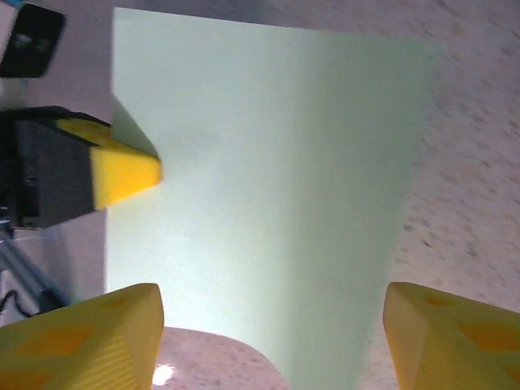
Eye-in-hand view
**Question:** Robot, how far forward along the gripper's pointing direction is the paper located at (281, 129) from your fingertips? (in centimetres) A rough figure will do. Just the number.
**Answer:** 13

